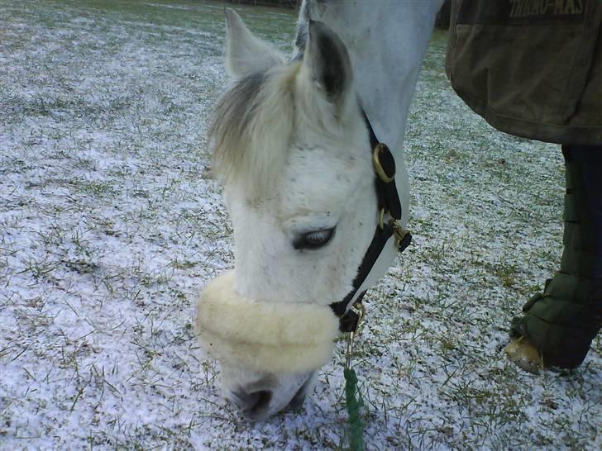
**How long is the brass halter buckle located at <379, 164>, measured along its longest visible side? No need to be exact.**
I'd say 6 centimetres.

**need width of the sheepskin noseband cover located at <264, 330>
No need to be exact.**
10 centimetres

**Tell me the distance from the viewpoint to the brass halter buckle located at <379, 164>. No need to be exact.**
80 centimetres or so.

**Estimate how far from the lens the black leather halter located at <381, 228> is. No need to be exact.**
Somewhere near 85 centimetres.

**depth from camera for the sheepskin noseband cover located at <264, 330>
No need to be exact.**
Somewhere near 80 centimetres.

